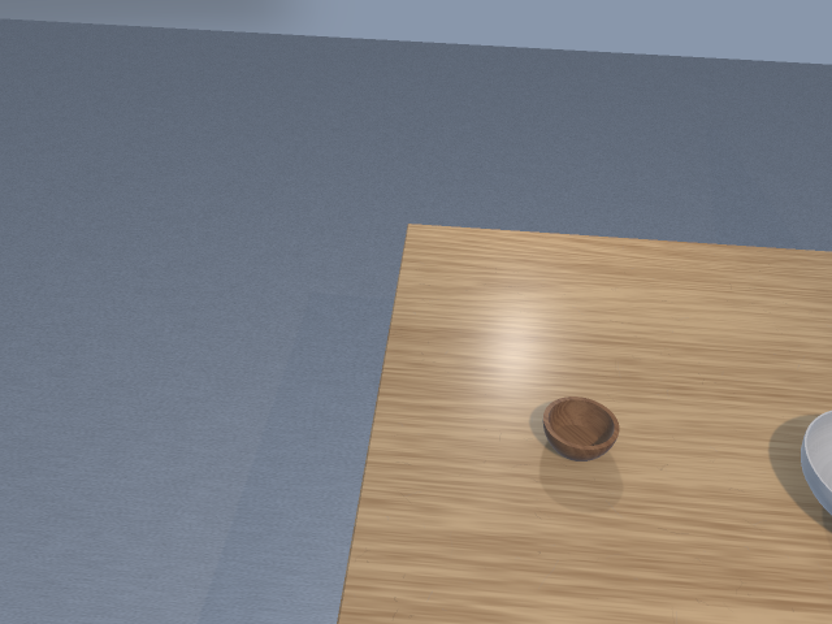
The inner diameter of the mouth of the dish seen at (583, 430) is 65 millimetres.
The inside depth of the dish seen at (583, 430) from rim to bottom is 26 millimetres.
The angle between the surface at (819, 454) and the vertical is 52 degrees.
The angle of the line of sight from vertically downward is 54 degrees.
